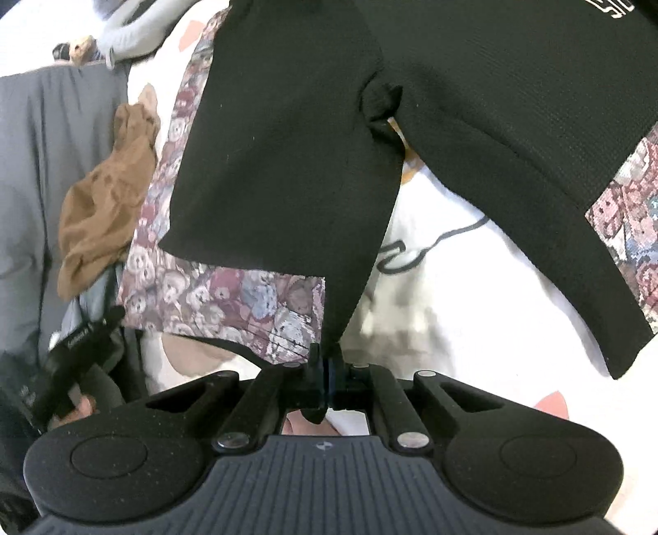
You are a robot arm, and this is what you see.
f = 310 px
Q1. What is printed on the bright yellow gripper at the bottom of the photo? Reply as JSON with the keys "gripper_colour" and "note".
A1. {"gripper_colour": "black and dark grey", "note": "The gripper is not bright yellow; it has a small light triangle-like mark near its centre."}

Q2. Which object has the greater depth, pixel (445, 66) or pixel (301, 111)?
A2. Pixel (301, 111).

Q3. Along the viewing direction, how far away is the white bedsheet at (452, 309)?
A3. 14.9 centimetres or so.

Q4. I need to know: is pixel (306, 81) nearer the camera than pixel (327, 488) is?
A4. no

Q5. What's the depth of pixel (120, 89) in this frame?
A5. Maybe 45.0 centimetres.

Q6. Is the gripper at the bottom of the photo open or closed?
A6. Closed, pinching black fabric

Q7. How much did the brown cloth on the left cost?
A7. I can't tell the brown cloth's price from a photo.

